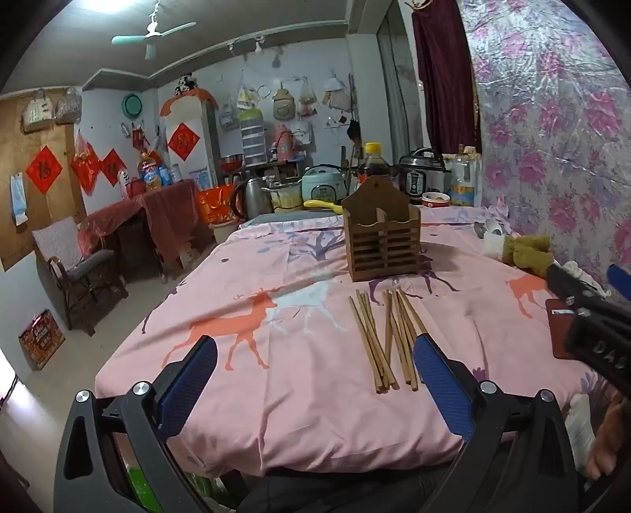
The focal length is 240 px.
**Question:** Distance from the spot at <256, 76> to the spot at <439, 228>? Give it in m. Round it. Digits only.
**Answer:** 2.7

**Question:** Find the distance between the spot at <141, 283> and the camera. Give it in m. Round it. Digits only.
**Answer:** 1.8

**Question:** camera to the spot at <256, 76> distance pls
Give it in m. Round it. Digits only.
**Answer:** 2.1

